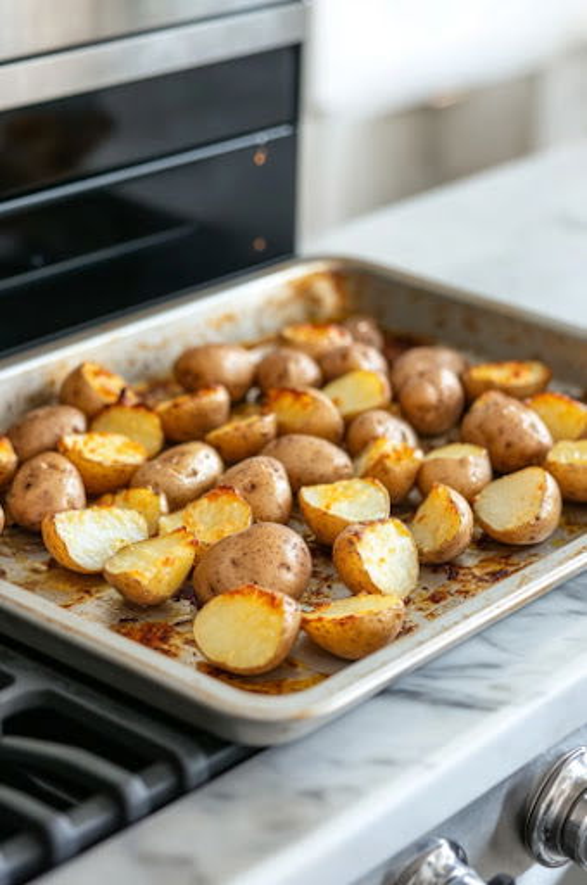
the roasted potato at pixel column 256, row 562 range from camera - 1.13 meters.
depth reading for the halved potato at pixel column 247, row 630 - 1.08 meters.
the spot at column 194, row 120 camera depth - 1.48 meters.
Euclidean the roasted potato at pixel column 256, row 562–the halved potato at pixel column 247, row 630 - 0.06 meters.
